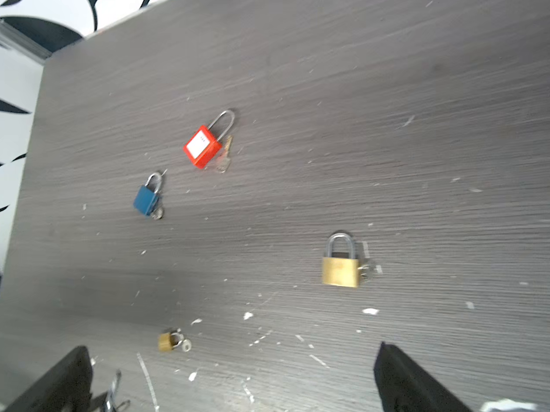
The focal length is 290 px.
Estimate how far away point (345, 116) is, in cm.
35.0
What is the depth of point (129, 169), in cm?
50.9
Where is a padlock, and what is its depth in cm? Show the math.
Location: (340, 269)
Edge pixels: (323, 258), (358, 260)
Size in the image = √((358 - 323)² + (260 - 258)²) = 35 px
True size ≈ 3.5 cm
Depth = focal length · true size / size in the image = 290 · 3.5 / 35 = 29.0 cm
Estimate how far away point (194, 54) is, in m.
0.497
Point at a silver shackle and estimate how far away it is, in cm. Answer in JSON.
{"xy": [337, 235], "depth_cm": 32.0}
